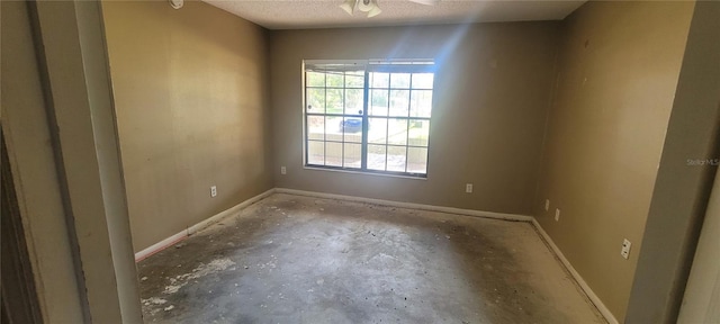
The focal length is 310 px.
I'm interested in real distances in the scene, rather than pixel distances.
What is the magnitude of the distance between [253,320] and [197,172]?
181cm

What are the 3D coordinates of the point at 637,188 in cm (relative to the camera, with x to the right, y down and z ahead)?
(163, 15, 184)

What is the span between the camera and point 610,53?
2.24m

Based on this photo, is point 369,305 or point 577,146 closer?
point 369,305

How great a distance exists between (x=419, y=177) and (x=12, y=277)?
3794mm

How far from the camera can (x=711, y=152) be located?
392 mm

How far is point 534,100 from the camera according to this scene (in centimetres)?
343

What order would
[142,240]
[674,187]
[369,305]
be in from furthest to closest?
[142,240] > [369,305] > [674,187]

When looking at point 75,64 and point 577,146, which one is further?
point 577,146

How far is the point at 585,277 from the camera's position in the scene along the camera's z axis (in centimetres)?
234

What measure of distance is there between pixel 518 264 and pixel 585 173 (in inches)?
36.3

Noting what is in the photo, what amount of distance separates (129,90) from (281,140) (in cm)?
212

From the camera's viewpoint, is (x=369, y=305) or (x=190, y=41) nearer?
(x=369, y=305)

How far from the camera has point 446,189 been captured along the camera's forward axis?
3.89 m

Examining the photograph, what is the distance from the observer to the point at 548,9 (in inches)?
115

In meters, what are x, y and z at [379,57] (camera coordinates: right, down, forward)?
(0.24, -1.26, 3.79)

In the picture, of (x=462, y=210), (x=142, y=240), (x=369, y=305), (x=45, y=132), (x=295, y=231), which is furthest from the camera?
(x=462, y=210)

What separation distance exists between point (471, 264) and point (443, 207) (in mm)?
1309

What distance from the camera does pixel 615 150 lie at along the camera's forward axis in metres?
2.09

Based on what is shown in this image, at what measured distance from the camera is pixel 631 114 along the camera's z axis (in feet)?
6.41

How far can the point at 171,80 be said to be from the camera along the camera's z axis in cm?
276

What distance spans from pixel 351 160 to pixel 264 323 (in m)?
2.61

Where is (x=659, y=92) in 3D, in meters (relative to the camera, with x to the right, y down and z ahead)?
(1.63, -0.38, 1.71)
